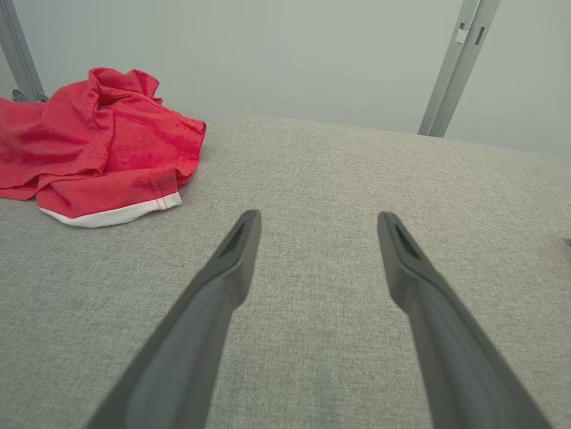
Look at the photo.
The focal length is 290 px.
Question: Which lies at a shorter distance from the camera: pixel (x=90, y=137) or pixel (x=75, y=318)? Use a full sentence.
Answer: Looking at pixel (x=90, y=137) and pixel (x=75, y=318), what sits nearer the lens is pixel (x=75, y=318).

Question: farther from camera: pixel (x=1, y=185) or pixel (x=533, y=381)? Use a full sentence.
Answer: From the camera's viewpoint, the farther of pixel (x=1, y=185) and pixel (x=533, y=381) is pixel (x=1, y=185).

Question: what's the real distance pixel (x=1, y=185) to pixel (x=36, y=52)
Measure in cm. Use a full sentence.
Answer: The Euclidean distance from pixel (x=1, y=185) to pixel (x=36, y=52) measures 65.4 cm.

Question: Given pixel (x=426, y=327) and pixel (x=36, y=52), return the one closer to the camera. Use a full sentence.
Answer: From the camera's viewpoint, the closer of pixel (x=426, y=327) and pixel (x=36, y=52) is pixel (x=426, y=327).

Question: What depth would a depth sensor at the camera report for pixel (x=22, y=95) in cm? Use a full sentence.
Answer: In this image, the depth of pixel (x=22, y=95) is roughly 75.7 cm.

